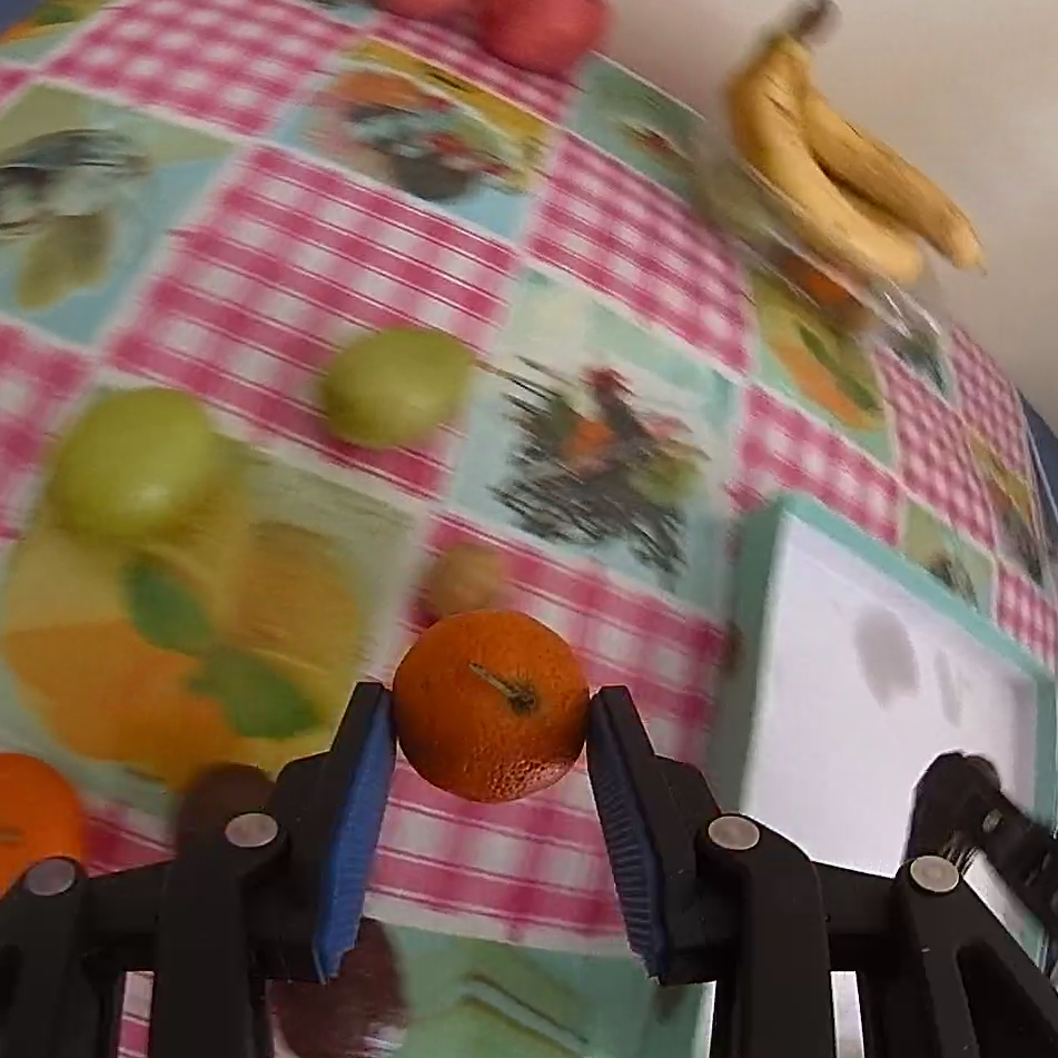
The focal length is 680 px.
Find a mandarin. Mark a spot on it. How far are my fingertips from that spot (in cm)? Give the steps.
Where the fingertips would meet: pixel (482, 700), depth ≈ 13.1 cm
Mandarin: pixel (492, 701), depth ≈ 11.2 cm
Forward = object depth − fingertip depth = 11.2 − 13.1 = -1.9 cm
Right of the fingertips ≈ 0.2 cm
Down from the fingertips ≈ -0.5 cm
Straight-line distance = √(forward² + right² + down²) = √((-1.9)² + 0.2² + (-0.5)²) = 2.0 cm
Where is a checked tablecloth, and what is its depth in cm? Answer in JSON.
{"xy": [248, 273], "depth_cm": 22.4}
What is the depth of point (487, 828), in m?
0.19
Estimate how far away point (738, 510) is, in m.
0.28
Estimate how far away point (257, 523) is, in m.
0.20
